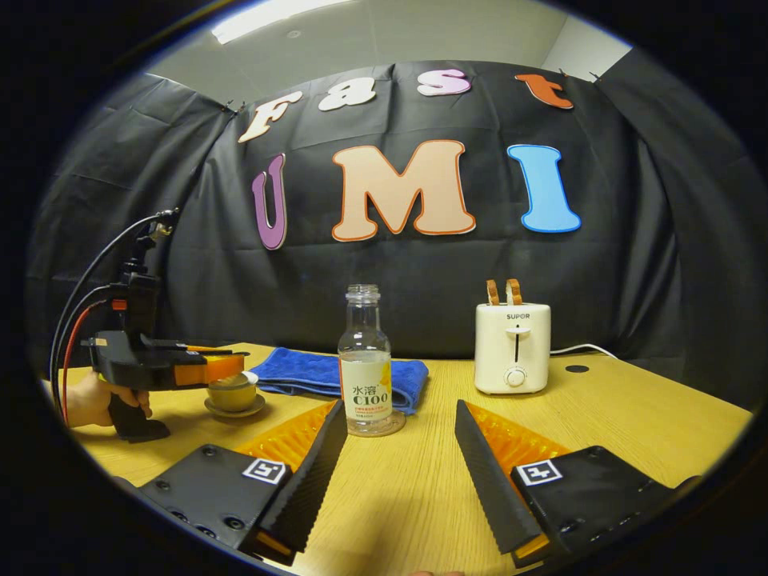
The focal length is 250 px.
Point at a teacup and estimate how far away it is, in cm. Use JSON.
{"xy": [231, 394], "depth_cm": 24.6}
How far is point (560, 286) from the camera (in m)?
0.545
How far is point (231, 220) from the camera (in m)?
0.733
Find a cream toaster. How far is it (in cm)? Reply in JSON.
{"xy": [512, 348], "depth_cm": 36.2}
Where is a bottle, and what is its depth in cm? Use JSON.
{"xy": [365, 360], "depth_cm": 27.2}
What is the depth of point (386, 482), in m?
0.174
